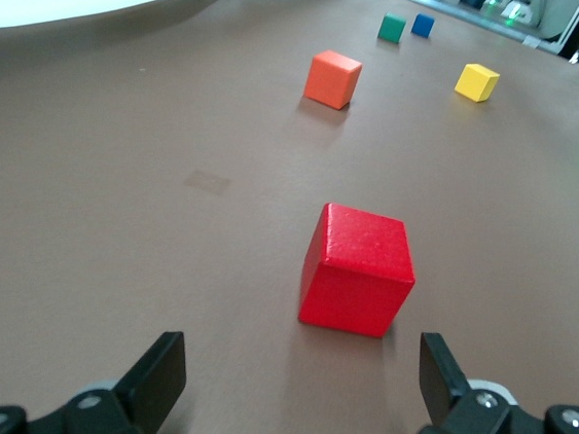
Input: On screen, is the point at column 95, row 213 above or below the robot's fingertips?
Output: In the photo, the point at column 95, row 213 is above the robot's fingertips.
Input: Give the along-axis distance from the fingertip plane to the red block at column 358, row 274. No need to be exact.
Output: 0.03 m more.
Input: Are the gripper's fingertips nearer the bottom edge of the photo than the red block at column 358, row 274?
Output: Yes.
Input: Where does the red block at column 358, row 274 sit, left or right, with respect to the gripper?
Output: Pretty sure it's right.
